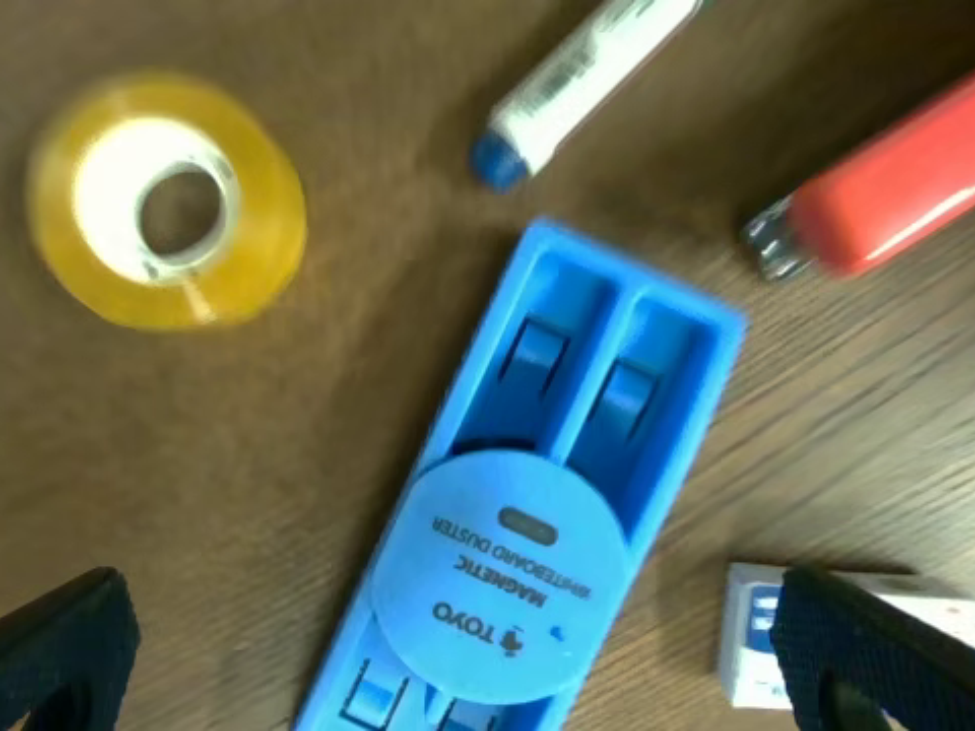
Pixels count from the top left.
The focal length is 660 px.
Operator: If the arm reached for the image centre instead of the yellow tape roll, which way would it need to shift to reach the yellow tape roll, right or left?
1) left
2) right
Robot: 1
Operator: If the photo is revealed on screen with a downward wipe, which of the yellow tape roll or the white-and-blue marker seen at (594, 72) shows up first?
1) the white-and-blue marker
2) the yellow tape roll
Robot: 1
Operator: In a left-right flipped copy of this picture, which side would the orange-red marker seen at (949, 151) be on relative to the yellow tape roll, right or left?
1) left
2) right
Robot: 1
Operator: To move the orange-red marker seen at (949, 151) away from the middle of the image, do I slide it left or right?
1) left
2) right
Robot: 2
